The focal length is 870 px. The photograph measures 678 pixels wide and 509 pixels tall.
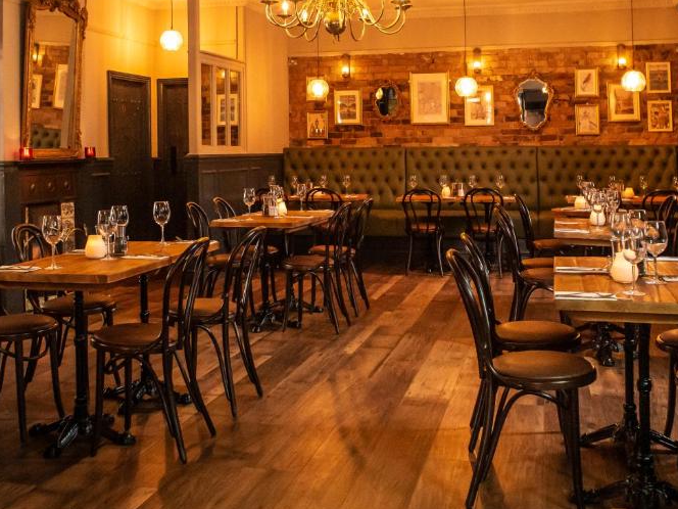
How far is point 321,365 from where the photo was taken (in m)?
5.35

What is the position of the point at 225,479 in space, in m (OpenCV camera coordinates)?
(-0.45, 0.89, 3.50)

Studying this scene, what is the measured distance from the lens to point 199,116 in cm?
917

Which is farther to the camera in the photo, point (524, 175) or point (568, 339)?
point (524, 175)

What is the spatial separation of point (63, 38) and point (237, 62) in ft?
8.32

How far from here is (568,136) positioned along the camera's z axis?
430 inches

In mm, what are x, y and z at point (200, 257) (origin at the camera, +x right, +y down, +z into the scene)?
(-619, 11, 3899)

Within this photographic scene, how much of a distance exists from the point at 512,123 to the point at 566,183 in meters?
1.03

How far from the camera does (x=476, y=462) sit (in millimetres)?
3561

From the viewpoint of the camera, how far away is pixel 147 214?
10357 mm

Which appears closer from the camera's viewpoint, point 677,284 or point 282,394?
point 677,284

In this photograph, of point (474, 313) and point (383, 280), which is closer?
point (474, 313)

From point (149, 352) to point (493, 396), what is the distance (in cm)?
150

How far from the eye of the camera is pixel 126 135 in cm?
976

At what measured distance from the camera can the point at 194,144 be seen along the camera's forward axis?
362 inches

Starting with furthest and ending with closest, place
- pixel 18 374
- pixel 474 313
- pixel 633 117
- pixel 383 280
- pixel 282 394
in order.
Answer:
pixel 633 117, pixel 383 280, pixel 282 394, pixel 18 374, pixel 474 313

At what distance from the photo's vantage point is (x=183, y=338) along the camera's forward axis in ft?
12.8

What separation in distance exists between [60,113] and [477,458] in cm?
584

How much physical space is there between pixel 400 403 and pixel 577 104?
7383mm

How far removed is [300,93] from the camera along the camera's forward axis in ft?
38.1

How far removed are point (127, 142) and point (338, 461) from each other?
273 inches

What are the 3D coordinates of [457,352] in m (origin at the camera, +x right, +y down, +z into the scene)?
(0.77, 0.63, 5.66)

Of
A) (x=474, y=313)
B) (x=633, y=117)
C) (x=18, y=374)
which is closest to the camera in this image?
(x=474, y=313)
